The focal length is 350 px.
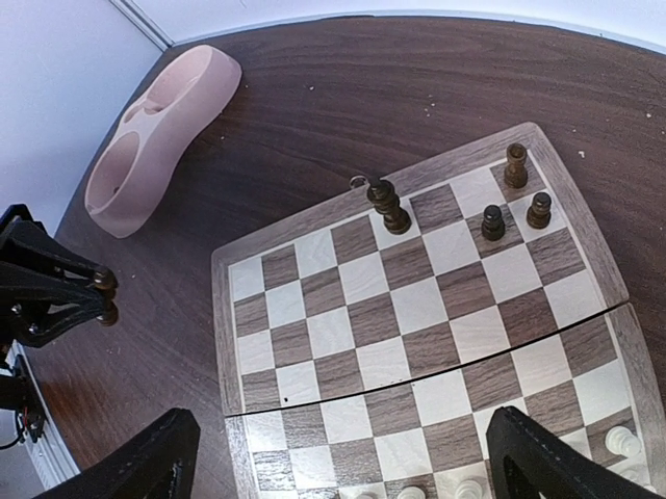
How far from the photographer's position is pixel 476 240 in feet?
0.696

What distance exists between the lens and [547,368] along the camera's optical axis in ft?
0.548

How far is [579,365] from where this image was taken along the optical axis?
16.0cm

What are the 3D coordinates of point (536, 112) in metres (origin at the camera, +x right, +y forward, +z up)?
(0.165, 0.249, 0.112)

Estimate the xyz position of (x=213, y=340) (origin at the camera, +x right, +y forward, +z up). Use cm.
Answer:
(-11.2, 29.7, -8.4)

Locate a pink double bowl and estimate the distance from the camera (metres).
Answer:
[156,135], 0.391 metres

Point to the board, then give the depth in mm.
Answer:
[222, 312], 273 mm

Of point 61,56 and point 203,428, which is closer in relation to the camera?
point 203,428

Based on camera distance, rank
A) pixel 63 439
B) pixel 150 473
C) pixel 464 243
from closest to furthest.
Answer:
pixel 150 473
pixel 464 243
pixel 63 439

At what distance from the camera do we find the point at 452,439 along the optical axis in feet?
0.574

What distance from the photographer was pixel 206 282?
32.5 centimetres

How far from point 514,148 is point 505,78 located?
0.132 metres

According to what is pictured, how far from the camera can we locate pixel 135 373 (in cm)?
32.5

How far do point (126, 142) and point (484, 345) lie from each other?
0.510 metres

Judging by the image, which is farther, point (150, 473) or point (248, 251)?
point (248, 251)

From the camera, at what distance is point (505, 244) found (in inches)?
8.00

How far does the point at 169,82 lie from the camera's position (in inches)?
18.24

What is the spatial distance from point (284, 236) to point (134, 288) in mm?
231

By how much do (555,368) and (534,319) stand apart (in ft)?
0.104
